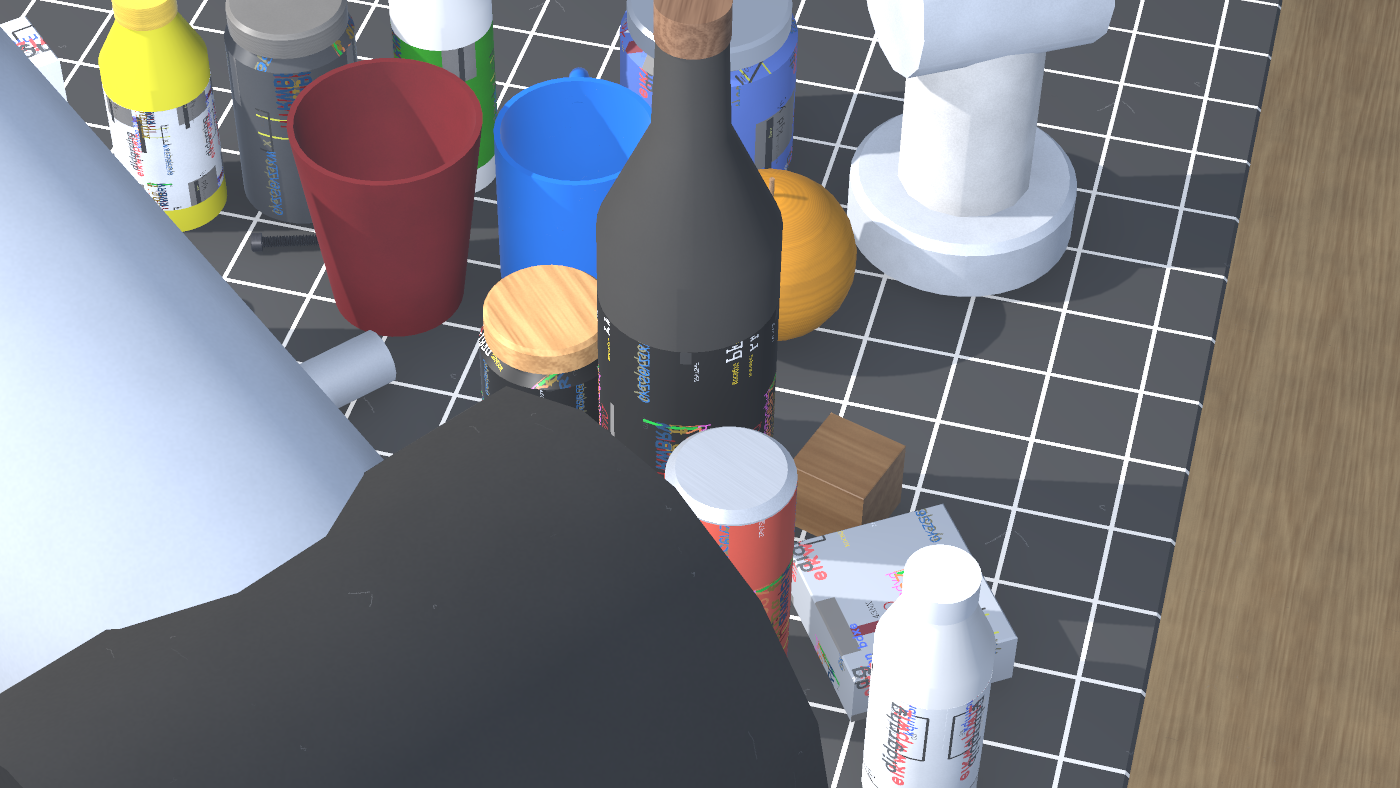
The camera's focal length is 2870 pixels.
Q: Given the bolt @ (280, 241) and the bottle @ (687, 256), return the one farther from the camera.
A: The bolt
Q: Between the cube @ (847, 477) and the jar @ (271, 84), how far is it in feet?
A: 1.1 feet
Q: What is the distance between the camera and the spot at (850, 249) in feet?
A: 4.4 feet
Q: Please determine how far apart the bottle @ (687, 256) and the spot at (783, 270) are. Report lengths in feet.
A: 0.7 feet
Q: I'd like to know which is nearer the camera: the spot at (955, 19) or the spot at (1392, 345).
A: The spot at (955, 19)
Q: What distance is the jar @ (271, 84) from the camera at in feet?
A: 4.5 feet
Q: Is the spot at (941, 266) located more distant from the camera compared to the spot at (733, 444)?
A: Yep
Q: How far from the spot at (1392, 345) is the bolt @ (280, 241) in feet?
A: 4.3 feet
